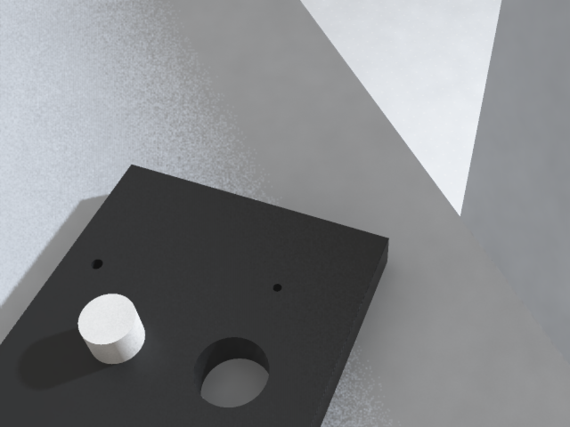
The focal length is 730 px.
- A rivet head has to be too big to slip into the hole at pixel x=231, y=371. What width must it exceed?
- About 34 mm.
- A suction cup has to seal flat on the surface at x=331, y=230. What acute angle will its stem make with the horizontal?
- About 90°.
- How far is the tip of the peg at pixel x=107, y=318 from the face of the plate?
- About 18 mm.
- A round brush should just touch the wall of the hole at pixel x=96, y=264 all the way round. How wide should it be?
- About 6 mm.
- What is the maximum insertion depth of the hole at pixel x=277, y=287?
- About 5 mm.
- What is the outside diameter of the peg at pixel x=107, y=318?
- About 26 mm.
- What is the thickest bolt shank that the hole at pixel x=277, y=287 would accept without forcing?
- About 4 mm.
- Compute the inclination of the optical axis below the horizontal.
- About 51°.
